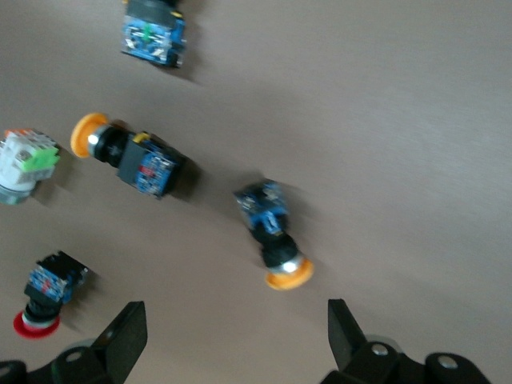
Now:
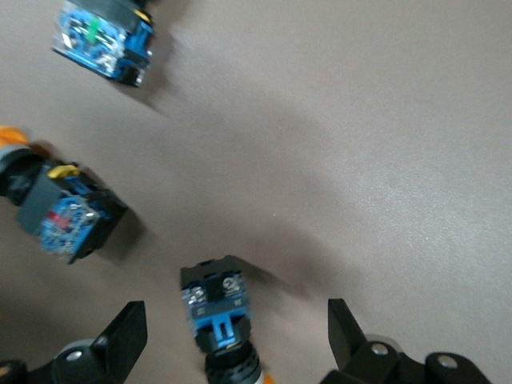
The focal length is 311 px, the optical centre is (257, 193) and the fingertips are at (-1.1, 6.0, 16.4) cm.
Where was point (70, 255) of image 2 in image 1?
[158, 194]
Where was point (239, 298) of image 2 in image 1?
[279, 202]
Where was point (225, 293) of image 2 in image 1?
[268, 199]
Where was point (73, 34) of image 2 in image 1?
[133, 38]
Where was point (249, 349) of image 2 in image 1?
[290, 238]
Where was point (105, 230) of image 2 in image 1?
[176, 174]
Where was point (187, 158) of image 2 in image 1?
[223, 114]
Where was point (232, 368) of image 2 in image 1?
[280, 249]
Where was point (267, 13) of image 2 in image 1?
out of view
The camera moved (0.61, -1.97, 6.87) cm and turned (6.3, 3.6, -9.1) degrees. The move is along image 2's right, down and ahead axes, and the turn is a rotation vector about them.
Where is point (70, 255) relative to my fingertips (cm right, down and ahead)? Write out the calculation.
Match in image 1: (158, 194)
Lens distortion: small
With the camera's turn undone = (158, 194) rotated by (-6.3, -3.6, 9.1) degrees = (134, 211)
Disparity in x = 134 - 70 = 64 px
Pixels from centre = 134 - 257 = -123 px
Depth = (focal length * move right - pixels from centre * move ahead) / disparity = (311 * 0.61 - (-123) * 6.87) / 64 = (189.71 - (-845.01)) / 64 = 1034.72 / 64 = 16.2 cm
Right of the camera ≈ -9.9 cm
Down from the camera ≈ 3.3 cm
From the fingertips = (right, down, depth) - fingertips = (-9.9, 3.3, 16.2) - (-1.1, 6.0, 16.4) = (-8.8, -2.7, -0.2) cm
Between the fingers? no
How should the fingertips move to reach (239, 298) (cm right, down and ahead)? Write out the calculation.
Match in image 1: (279, 202)
Lens distortion: small
With the camera's turn undone = (279, 202) rotated by (-6.3, -3.6, 9.1) degrees = (255, 238)
Disparity in y = 238 - 298 = -60 px
Pixels from centre = 238 - 193 = 45 px
Depth = (focal length * move down - pixels from centre * move ahead) / disparity = (311 * (-1.97) - 45 * 6.87) / (-60) = (-612.67 - 309.15) / (-60) = -921.82 / (-60) = 15.4 cm
Right of the camera = (x - centre x) * depth / focal length = (239 - 257) * 15.4 / 311 = -0.9 cm
Down from the camera = (y - centre y) * depth / focal length = (298 - 193) * 15.4 / 311 = 5.2 cm
From the fingertips = (right, down, depth) - fingertips = (-0.9, 5.2, 15.4) - (-1.1, 6.0, 16.4) = (0.2, -0.8, -1.0) cm
Between the fingers? yes
